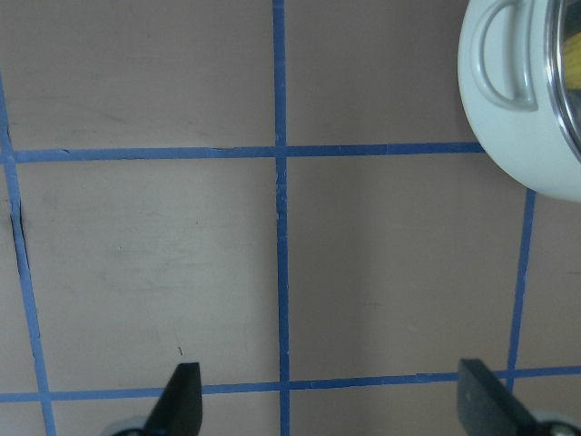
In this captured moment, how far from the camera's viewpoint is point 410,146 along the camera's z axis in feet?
1.260

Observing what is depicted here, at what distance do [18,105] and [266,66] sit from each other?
214 mm

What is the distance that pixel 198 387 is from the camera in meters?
0.140

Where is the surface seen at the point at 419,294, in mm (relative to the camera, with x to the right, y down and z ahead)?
(124, 77, 416)

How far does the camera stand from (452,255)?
410 millimetres

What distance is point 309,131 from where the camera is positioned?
1.232ft

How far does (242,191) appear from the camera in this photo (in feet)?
1.260

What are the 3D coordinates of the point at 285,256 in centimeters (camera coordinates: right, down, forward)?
(-0.9, 3.8, 40.0)

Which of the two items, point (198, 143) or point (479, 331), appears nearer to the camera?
point (198, 143)

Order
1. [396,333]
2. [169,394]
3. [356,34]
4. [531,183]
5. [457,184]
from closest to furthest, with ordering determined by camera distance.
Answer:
[169,394]
[531,183]
[356,34]
[457,184]
[396,333]

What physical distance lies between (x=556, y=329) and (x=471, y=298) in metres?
0.102

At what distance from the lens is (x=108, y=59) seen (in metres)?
0.353

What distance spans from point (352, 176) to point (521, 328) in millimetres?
240

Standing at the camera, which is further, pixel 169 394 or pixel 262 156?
pixel 262 156

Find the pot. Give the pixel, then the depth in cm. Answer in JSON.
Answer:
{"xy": [516, 135], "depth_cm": 29.5}

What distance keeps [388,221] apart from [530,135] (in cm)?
14.8

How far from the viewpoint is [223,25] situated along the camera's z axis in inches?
13.88

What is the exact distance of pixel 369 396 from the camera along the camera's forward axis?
43.8 centimetres
